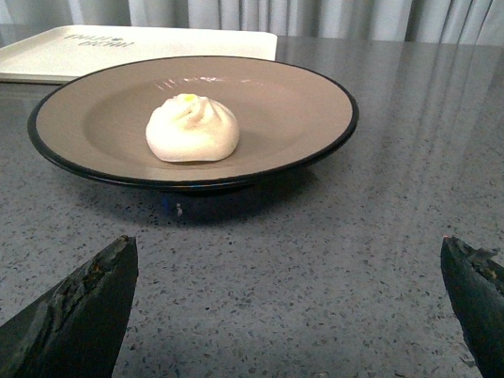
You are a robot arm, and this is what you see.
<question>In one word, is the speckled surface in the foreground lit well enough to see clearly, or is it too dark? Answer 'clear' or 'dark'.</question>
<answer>Clear</answer>
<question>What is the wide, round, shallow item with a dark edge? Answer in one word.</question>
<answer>Plate</answer>
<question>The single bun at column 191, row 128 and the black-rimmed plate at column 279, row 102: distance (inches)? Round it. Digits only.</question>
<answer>4</answer>
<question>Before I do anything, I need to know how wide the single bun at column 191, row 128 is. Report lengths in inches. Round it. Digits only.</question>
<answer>2</answer>
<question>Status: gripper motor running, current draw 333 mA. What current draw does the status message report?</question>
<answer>The reported current draw is 333 mA.</answer>
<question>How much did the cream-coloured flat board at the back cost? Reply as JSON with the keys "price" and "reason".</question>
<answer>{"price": null, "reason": "The photo can't show what it cost."}</answer>
